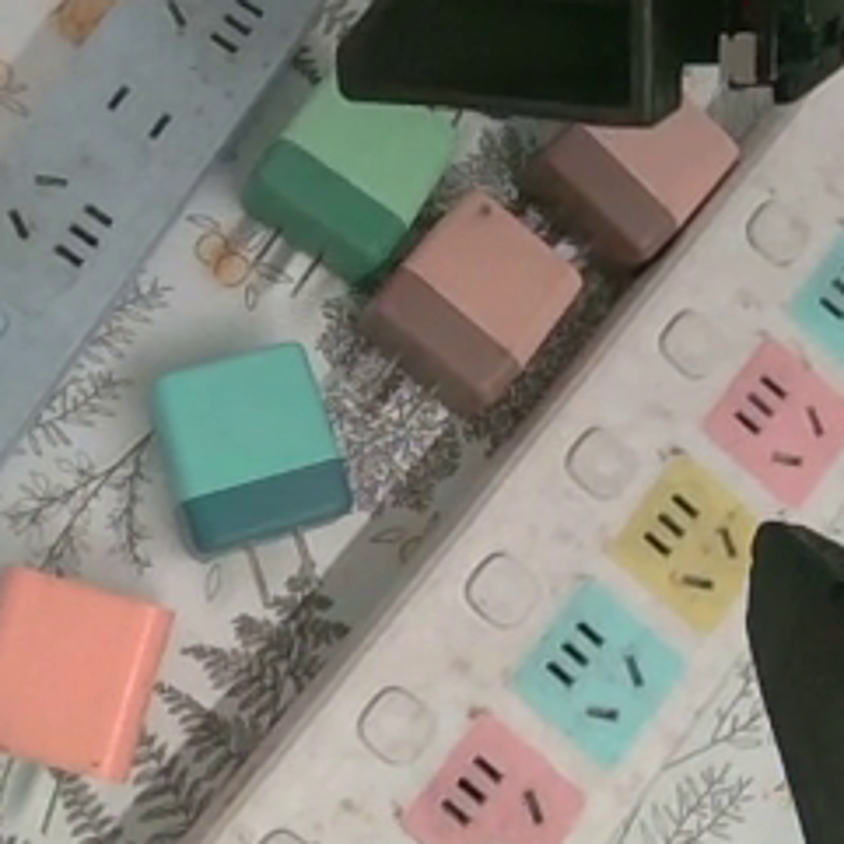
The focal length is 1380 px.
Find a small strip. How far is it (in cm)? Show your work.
Location: (78, 197)
Edges: (9, 152), (150, 256)
Size in the image = sqrt((150 - 9)**2 + (256 - 152)**2) = 175 px
True size ~ 4.3 cm
Distance = focal length * true size / size in the image = 1380 * 4.3 / 175 = 33.9 cm
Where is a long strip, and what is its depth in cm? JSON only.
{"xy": [597, 670], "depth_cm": 33.6}
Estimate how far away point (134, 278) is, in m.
0.348
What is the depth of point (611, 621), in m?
0.339
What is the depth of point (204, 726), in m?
0.346
